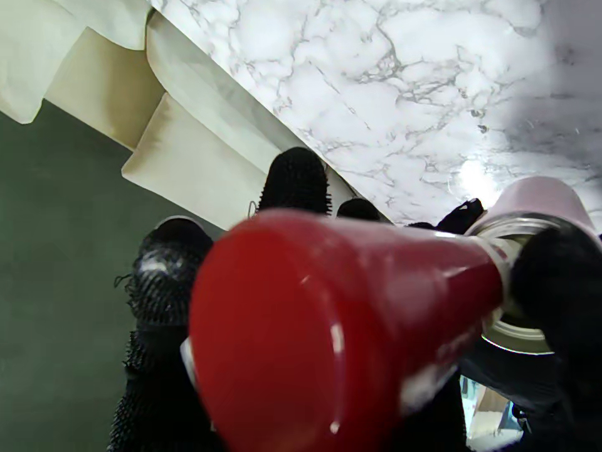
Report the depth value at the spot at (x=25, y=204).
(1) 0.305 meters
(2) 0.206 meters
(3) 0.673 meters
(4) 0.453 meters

(4) 0.453 meters

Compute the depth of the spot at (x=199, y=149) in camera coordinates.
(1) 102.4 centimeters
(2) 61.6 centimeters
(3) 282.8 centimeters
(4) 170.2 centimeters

(2) 61.6 centimeters

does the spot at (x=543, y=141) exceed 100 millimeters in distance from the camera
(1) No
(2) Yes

(2) Yes

